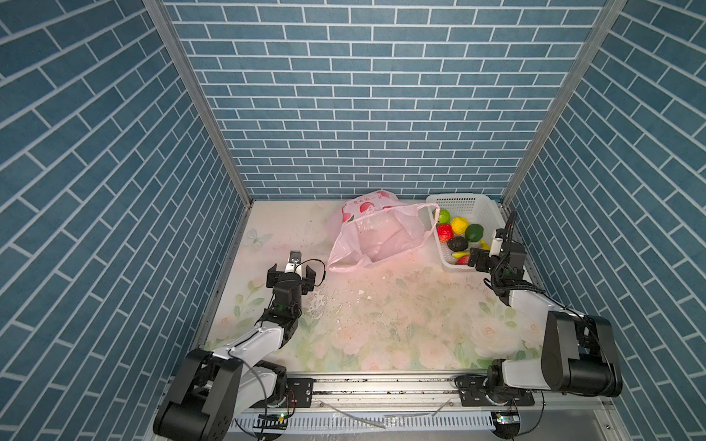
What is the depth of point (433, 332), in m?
0.867
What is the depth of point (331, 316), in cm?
89.6
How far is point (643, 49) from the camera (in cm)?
65.9
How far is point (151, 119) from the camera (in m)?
0.726
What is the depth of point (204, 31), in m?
0.772
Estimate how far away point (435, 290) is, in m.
0.965
